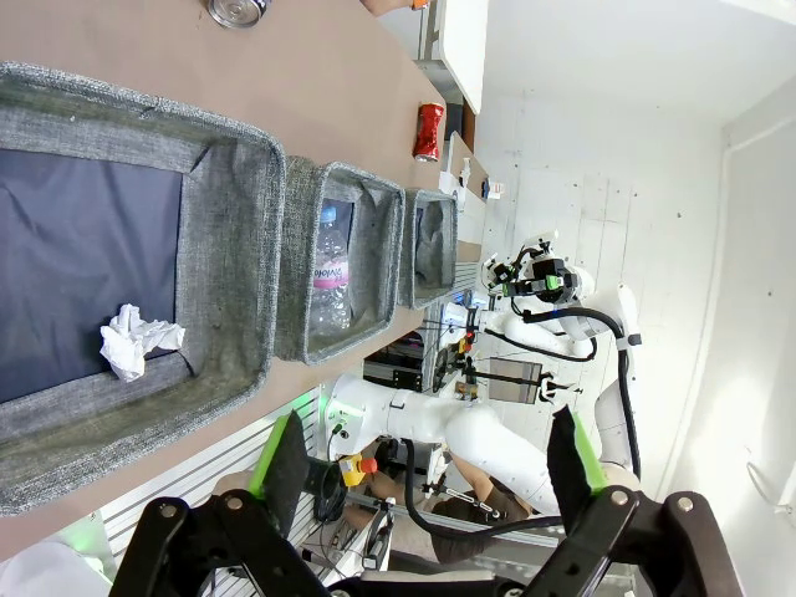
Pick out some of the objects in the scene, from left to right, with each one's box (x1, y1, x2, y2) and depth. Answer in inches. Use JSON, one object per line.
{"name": "gray fabric storage basket", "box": [0, 63, 286, 515], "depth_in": 9.5}
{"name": "crumpled white tissue", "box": [101, 303, 185, 382], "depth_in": 11.7}
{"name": "gray fabric storage basket", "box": [275, 155, 404, 364], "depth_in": 27.5}
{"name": "clear plastic water bottle", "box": [310, 206, 351, 337], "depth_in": 23.1}
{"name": "gray fabric storage basket", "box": [399, 189, 458, 308], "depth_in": 39.9}
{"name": "red soda can", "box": [413, 103, 445, 162], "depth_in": 35.6}

